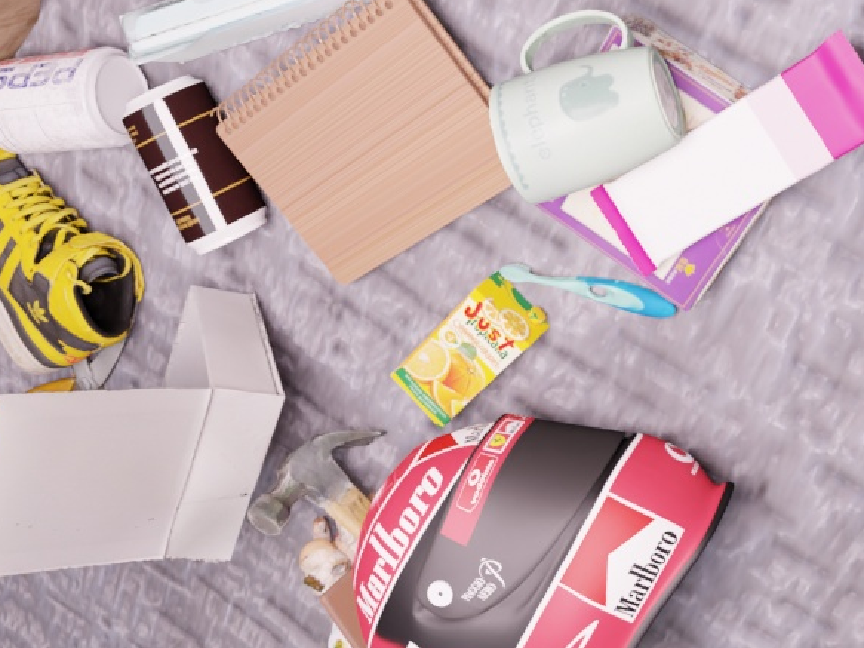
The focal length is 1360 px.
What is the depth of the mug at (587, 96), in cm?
85.9
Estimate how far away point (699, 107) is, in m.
0.894
